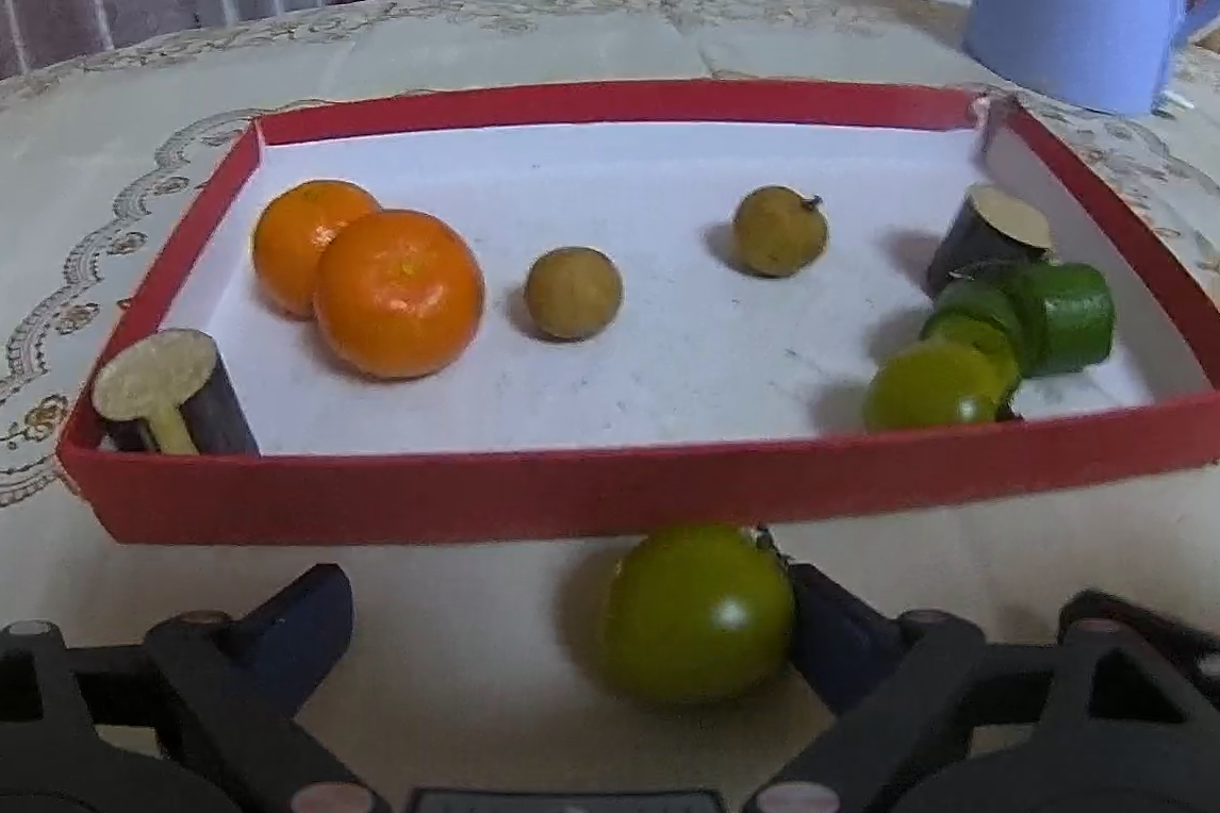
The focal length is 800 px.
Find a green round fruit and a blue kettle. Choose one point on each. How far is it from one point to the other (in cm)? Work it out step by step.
Green round fruit: pixel (697, 623), depth ≈ 13.0 cm
Blue kettle: pixel (1076, 13), depth ≈ 37.8 cm
Difference in the image plane ≈ 39.8 cm
Depth difference = 37.8 − 13.0 = 24.8 cm
Straight-line distance = √(difference in the image plane² + depth difference²) = √(39.8² + 24.8²) = 46.9 cm
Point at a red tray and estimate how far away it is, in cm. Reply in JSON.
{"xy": [556, 488], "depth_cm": 15.5}
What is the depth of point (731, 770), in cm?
13.2
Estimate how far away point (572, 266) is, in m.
0.21
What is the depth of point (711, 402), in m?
0.20
